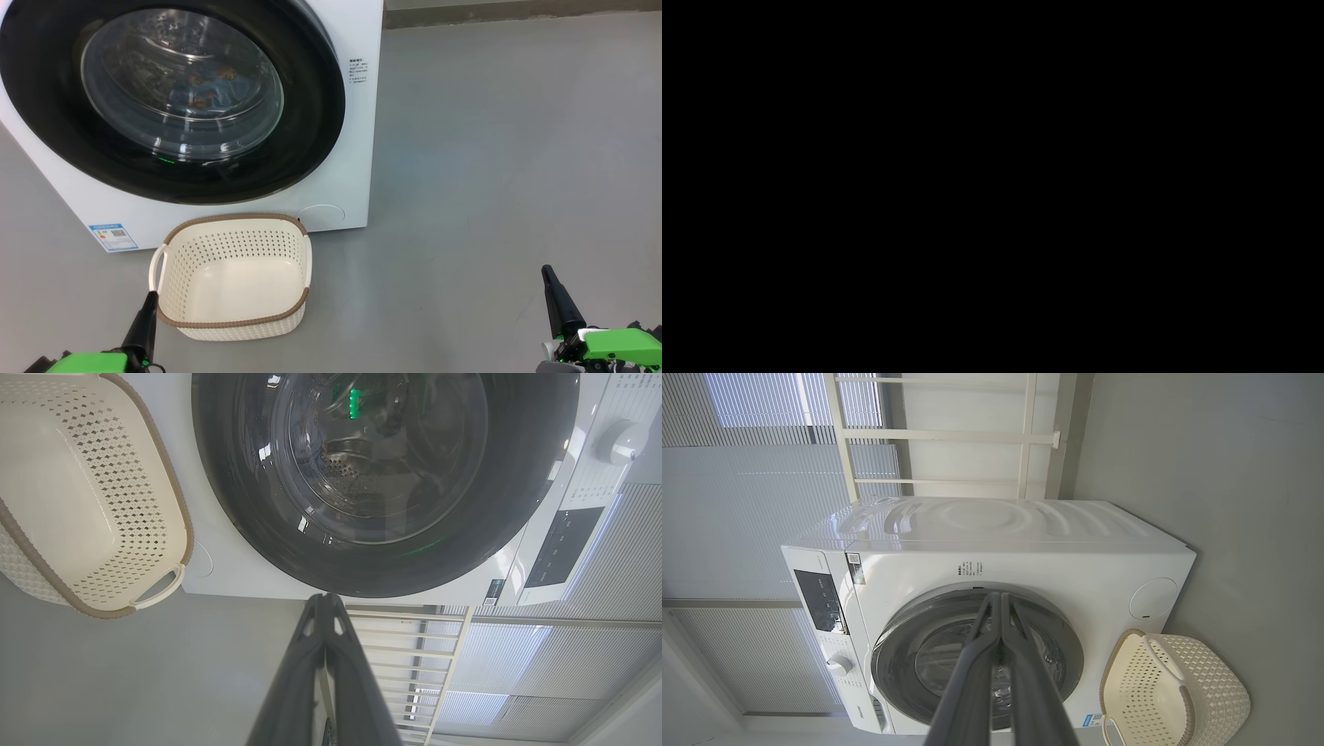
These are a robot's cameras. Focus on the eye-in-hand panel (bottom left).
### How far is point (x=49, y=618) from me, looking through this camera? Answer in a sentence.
The distance from the camera to point (x=49, y=618) is 343 millimeters.

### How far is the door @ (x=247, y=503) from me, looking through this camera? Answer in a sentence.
The distance from the camera to the door @ (x=247, y=503) is 391 millimeters.

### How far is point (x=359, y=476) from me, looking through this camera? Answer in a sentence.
The distance from the camera to point (x=359, y=476) is 418 millimeters.

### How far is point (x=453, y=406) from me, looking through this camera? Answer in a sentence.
The distance from the camera to point (x=453, y=406) is 331 millimeters.

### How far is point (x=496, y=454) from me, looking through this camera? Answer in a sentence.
The distance from the camera to point (x=496, y=454) is 322 millimeters.

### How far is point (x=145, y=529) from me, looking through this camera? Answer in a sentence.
The distance from the camera to point (x=145, y=529) is 446 millimeters.

